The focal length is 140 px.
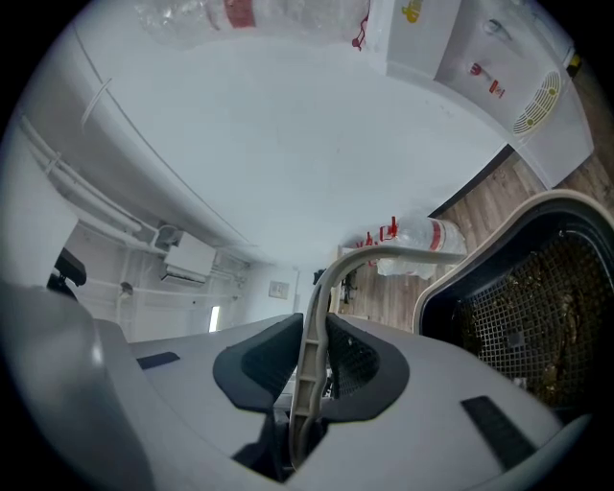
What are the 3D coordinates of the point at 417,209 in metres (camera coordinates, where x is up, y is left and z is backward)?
(0.239, -0.758, -0.876)

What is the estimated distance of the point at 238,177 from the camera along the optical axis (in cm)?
86.1

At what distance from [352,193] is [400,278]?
1084 mm

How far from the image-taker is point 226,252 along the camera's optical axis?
306.9cm

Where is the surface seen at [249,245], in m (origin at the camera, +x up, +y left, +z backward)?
(-0.049, 1.091, -2.509)

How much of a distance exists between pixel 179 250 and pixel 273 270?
2.589 m

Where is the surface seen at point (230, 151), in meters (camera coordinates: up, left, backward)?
(0.500, 0.431, -0.651)

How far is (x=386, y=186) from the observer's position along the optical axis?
0.754 metres

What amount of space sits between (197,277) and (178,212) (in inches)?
42.91

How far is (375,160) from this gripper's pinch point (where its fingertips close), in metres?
0.746

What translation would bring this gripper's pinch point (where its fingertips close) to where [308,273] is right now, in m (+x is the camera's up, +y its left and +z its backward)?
(-0.778, 0.044, -3.783)

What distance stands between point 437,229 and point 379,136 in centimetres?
62.1

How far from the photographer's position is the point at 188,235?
173.2cm

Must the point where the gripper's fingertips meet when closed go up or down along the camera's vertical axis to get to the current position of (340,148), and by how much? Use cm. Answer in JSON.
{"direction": "up", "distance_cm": 48.6}

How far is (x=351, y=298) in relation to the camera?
3192 millimetres

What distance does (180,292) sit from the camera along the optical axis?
1.739 metres

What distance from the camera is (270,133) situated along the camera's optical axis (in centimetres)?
55.0

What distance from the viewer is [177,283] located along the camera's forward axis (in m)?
1.644

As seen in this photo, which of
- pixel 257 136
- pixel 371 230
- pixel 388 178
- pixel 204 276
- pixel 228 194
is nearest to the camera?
pixel 257 136

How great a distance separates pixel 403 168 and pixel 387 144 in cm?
17.2

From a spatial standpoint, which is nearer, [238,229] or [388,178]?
[388,178]

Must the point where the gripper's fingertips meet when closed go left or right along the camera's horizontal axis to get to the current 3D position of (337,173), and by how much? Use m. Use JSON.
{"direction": "right", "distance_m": 0.153}

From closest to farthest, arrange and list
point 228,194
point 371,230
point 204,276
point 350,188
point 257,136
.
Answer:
point 257,136 → point 350,188 → point 228,194 → point 371,230 → point 204,276

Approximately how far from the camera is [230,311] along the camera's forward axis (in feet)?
11.369

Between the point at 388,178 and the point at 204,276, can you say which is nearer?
the point at 388,178

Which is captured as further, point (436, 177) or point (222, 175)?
point (222, 175)

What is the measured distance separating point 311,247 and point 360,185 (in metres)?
1.380
